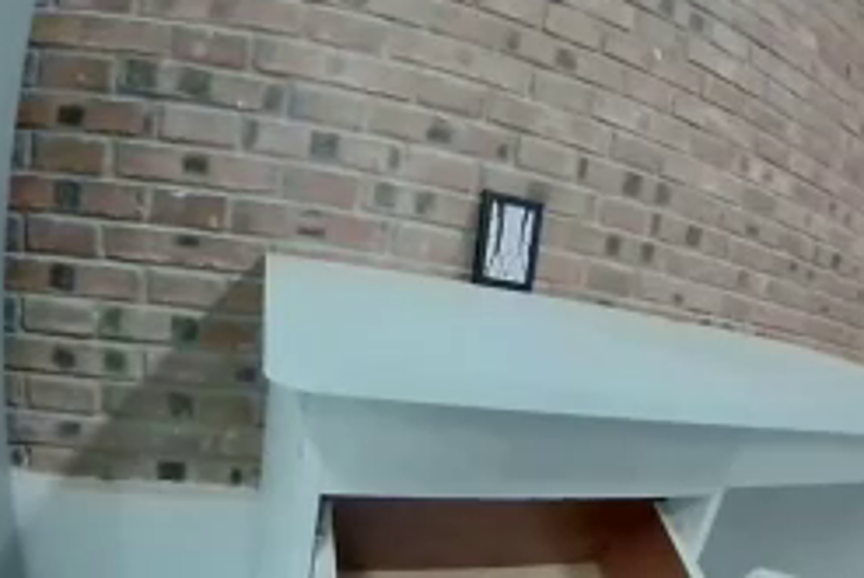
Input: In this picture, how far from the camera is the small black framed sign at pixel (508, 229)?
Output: 83.2 centimeters
